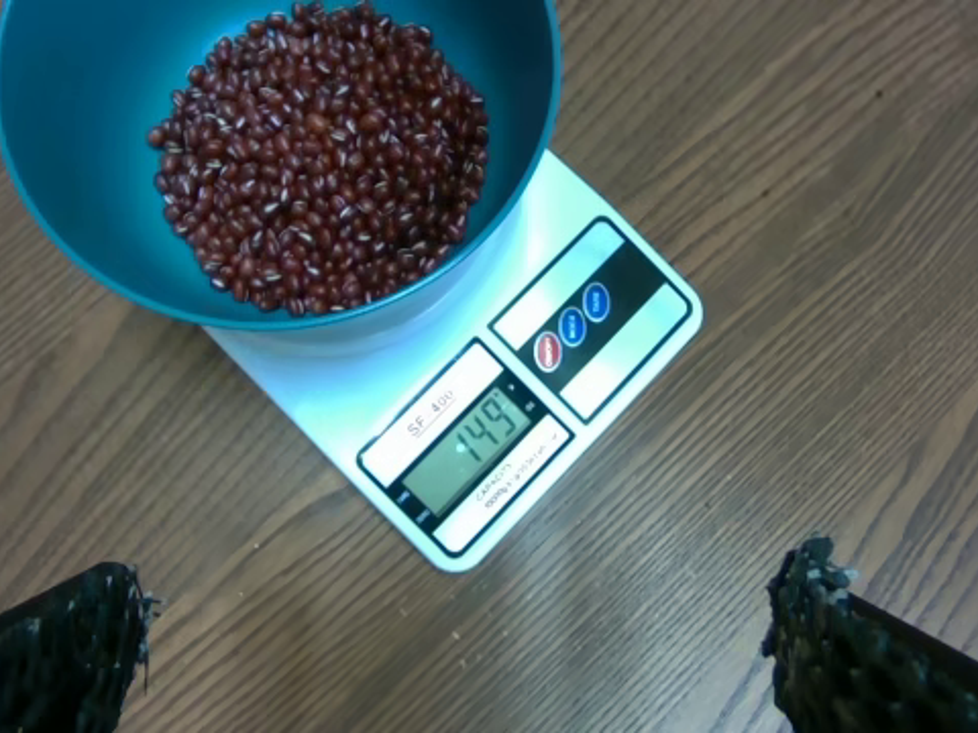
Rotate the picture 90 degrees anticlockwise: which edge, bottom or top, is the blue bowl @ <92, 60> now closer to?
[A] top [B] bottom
B
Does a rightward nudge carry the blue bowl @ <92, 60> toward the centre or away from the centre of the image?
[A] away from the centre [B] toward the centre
B
